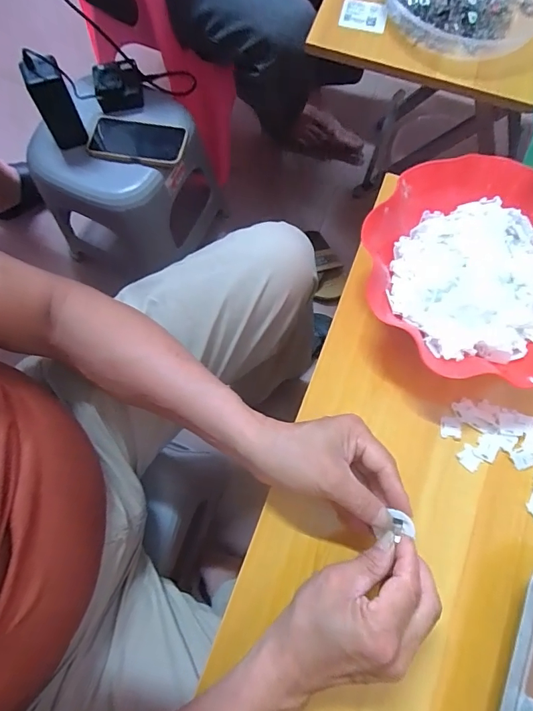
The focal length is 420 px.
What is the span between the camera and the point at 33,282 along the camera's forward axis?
35.9cm

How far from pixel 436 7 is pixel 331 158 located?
1.841 ft

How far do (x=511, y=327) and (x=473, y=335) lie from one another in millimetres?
43

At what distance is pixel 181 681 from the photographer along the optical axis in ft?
1.299

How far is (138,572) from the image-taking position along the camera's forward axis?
49.0 cm

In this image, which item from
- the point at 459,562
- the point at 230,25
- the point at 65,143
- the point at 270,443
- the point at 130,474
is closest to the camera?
the point at 270,443

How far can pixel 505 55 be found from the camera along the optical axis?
20.66 inches

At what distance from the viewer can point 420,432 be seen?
41.4cm

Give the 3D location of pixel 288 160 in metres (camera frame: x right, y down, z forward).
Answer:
(0.060, -0.522, 1.121)

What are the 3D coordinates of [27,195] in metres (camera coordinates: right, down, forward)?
(-0.555, -0.371, 0.975)

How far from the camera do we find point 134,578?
1.578ft

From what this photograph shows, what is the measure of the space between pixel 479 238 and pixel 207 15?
53.8 centimetres

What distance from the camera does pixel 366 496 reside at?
0.334 m

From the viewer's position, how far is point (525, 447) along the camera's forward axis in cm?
40.3

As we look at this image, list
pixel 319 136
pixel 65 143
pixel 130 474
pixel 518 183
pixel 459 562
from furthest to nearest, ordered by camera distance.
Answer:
pixel 319 136, pixel 65 143, pixel 130 474, pixel 518 183, pixel 459 562

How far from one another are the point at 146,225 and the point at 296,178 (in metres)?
0.529

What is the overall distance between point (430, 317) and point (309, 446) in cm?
17.3

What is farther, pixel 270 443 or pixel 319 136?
pixel 319 136

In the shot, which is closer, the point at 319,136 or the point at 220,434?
the point at 220,434

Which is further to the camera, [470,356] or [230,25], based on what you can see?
[230,25]

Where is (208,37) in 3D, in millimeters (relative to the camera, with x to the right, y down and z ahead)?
(-91, -500, 659)

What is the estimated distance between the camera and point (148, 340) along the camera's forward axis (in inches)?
14.97

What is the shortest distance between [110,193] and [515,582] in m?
0.778
